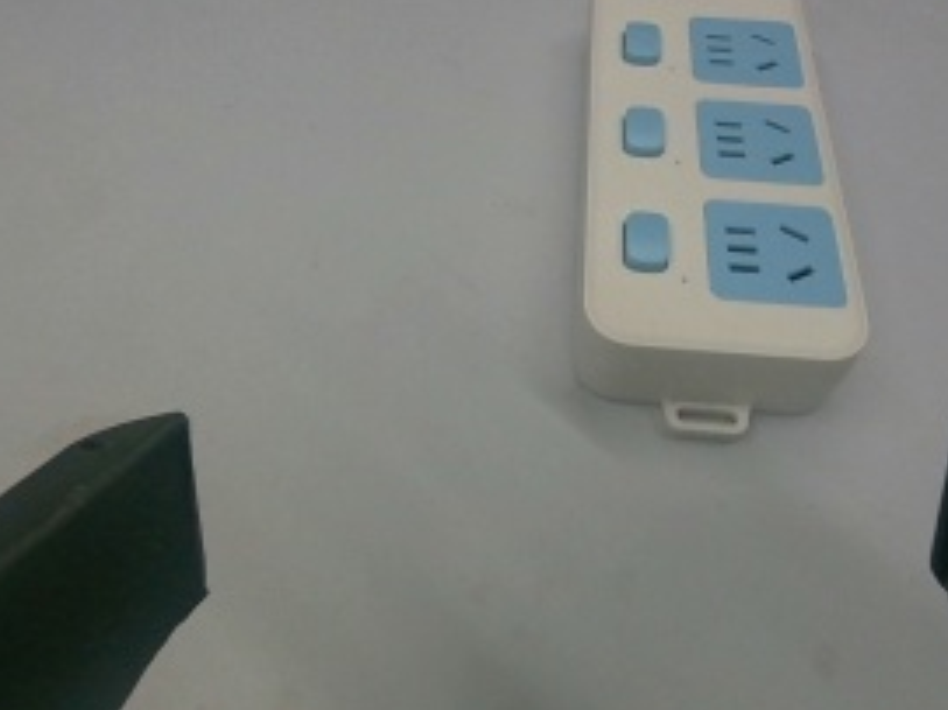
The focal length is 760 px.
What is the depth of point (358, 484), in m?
0.193
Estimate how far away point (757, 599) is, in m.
0.179
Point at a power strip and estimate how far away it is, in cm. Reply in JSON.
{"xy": [711, 197], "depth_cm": 20.7}
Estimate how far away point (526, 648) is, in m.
0.172
